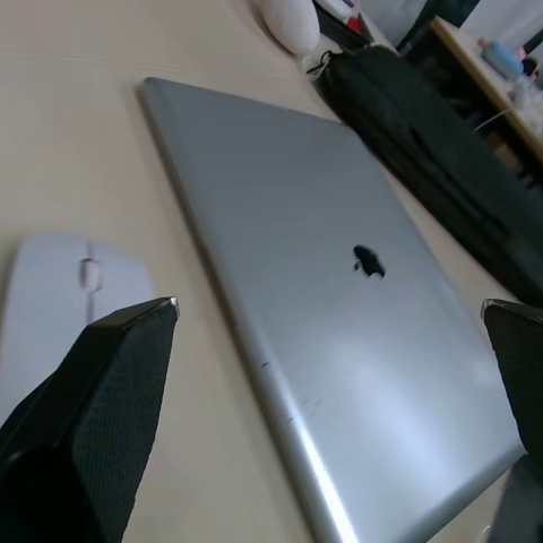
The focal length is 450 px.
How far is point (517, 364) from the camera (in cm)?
8.7
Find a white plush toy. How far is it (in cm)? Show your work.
Position in the image: (292, 19)
Edges: (268, 28), (318, 28)
Apparent size = 318 - 268 = 50 px
Real size ≈ 5.6 cm
Depth = focal length * real size / apparent size = 450 * 5.6 / 50 = 50.4 cm
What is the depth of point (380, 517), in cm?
19.2
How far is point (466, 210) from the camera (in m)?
0.485
